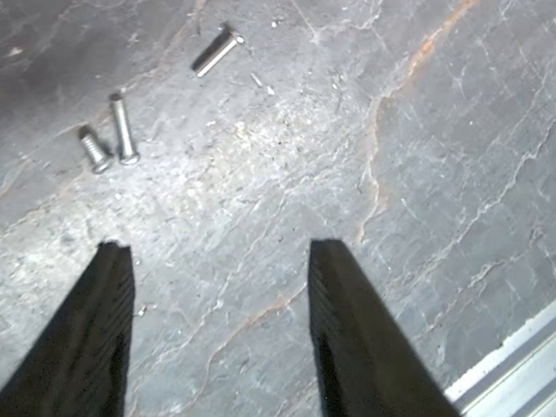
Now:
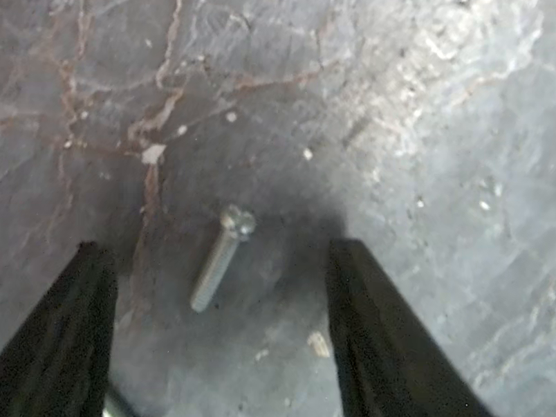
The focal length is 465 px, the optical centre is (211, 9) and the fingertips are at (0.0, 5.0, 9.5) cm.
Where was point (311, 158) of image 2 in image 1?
[274, 26]
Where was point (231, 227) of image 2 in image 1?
[237, 39]
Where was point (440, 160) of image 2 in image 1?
[325, 54]
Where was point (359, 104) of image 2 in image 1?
[303, 11]
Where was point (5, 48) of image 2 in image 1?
out of view
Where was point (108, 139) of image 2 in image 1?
out of view
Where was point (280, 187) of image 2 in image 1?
[256, 34]
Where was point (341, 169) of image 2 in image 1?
[285, 38]
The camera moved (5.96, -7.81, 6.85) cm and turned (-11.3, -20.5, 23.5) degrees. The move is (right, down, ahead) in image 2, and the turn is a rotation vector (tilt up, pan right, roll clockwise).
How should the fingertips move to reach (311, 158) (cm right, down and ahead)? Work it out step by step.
Same point in image 1: (274, 26)
Lens distortion: small
Without the rotation = (274, 26) rotated by (11.3, 20.5, -23.5) degrees = (440, -136)
Disparity in y = -136 − 158 = -294 px
Pixels from centre = -136 − 9 = -145 px
Depth = (focal length × move down − pixels from centre × move ahead) ÷ disparity = (465 × (-7.81) − (-145) × 6.85) ÷ (-294) = (-3631.65 − (-993.25)) ÷ (-294) = -2638.4 ÷ (-294) = 9.0 cm
Right of the camera ≈ 1.9 cm
Down from the camera ≈ 2.7 cm
Offset = (right, down, depth) − fingertips = (1.9, 2.7, 9.0) − (0.0, 5.0, 9.5) = (1.9, -2.3, -0.5) cm
Would closing now pinch that exact spot? no
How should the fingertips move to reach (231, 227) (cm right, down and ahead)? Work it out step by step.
Same point in image 1: (237, 39)
Lens distortion: small
Without the rotation = (237, 39) rotated by (11.3, 20.5, -23.5) degrees = (403, -104)
Disparity in y = -104 − 227 = -331 px
Pixels from centre = -104 − 9 = -113 px
Depth = (focal length × move down − pixels from centre × move ahead) ÷ disparity = (465 × (-7.81) − (-113) × 6.85) ÷ (-331) = (-3631.65 − (-774.05)) ÷ (-331) = -2857.6 ÷ (-331) = 8.6 cm
Right of the camera ≈ 0.4 cm
Down from the camera ≈ 3.8 cm
Offset = (right, down, depth) − fingertips = (0.4, 3.8, 8.6) − (0.0, 5.0, 9.5) = (0.4, -1.2, -0.9) cm
Would closing now pinch that exact spot? maybe
